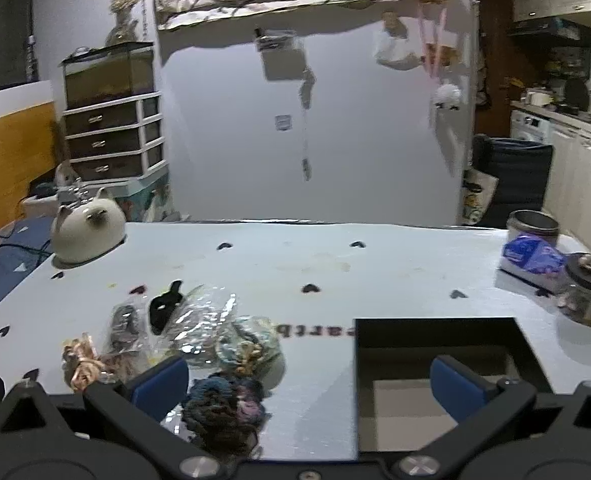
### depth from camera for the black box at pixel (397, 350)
Around 0.410 m

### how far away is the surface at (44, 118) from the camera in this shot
Around 1.291 m

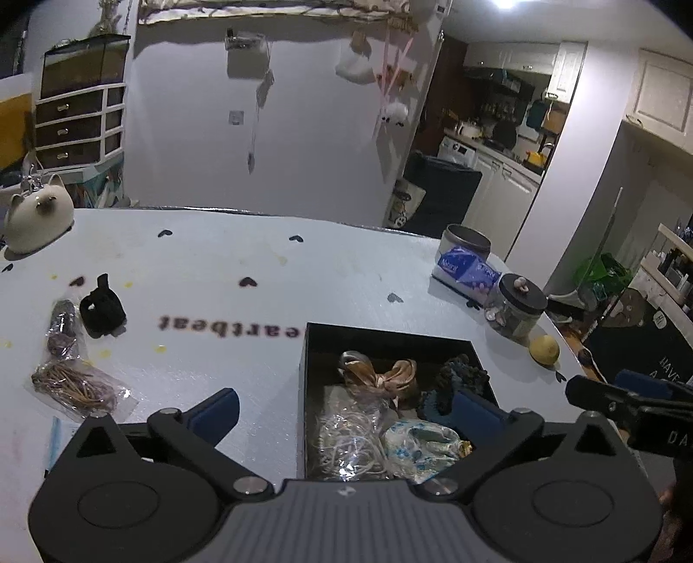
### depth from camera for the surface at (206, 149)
Around 1.036 m

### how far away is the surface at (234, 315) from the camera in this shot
Around 0.412 m

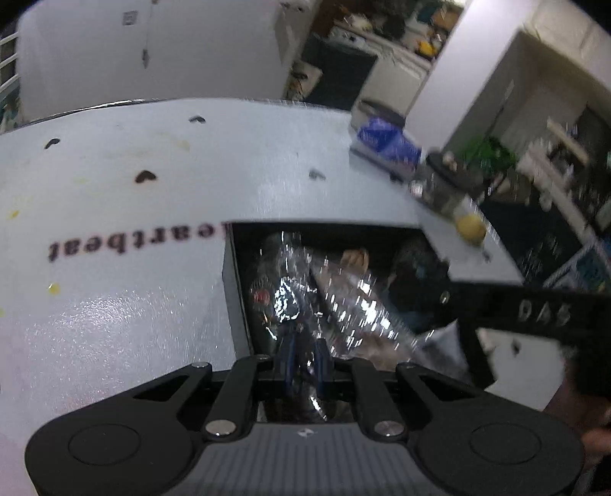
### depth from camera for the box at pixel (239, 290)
Around 0.166 m

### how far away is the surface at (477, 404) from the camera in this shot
Around 0.061 m

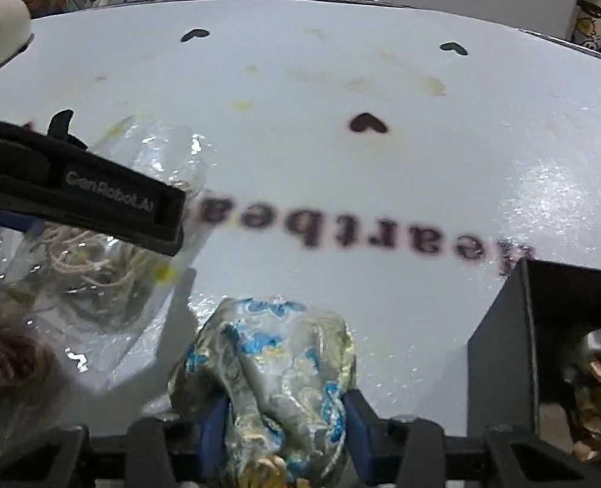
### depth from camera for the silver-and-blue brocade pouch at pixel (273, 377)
Around 0.120 m

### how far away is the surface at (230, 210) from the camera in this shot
Around 0.258 m

